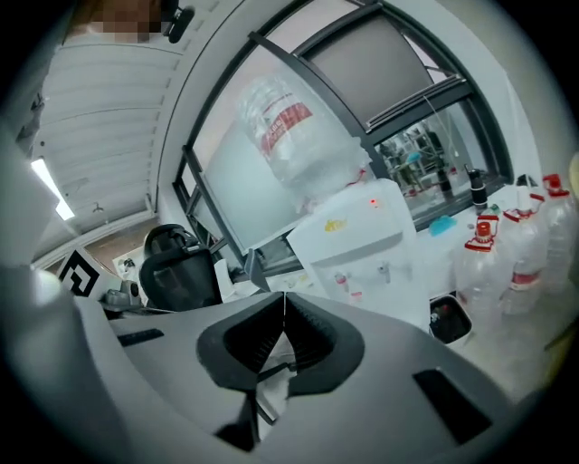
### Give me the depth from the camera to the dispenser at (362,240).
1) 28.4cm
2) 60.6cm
1) 28.4cm

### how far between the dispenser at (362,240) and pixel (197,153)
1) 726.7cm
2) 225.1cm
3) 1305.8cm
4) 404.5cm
2) 225.1cm

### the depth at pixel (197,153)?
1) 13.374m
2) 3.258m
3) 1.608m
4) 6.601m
3) 1.608m

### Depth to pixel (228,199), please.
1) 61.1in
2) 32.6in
1) 61.1in

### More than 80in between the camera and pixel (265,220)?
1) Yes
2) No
2) No

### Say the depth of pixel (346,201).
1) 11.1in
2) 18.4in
1) 11.1in

